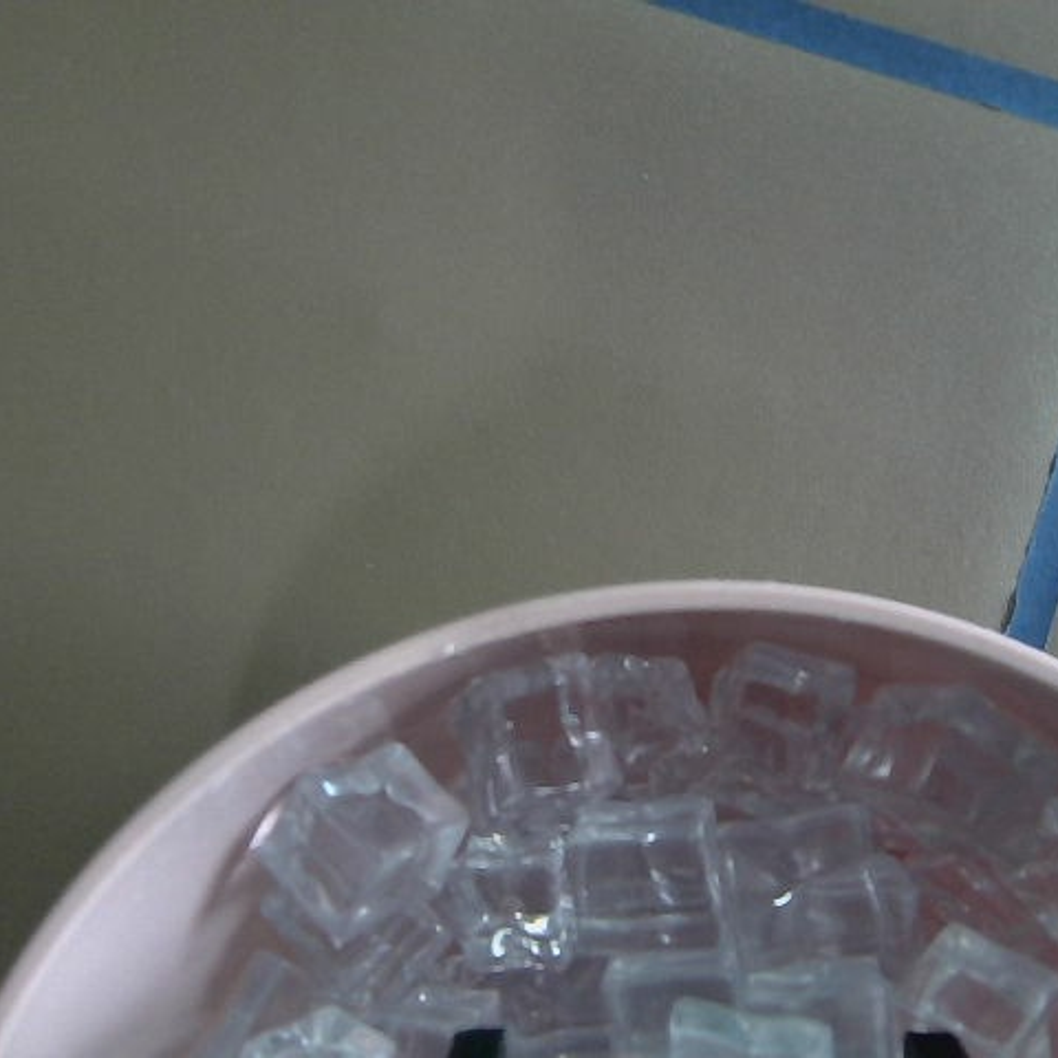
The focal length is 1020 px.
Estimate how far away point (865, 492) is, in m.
0.228
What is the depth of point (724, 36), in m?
0.225
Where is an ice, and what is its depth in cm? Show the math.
Location: (360, 838)
Endpoints: (294, 902), (430, 776)
Size in the image = √((430 − 294)² + (902 − 776)²) = 185 px
Physical size ≈ 2.9 cm
Depth = focal length × physical size ÷ size in the image = 1020 × 2.9 ÷ 185 = 16.0 cm
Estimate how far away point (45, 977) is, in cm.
12.6
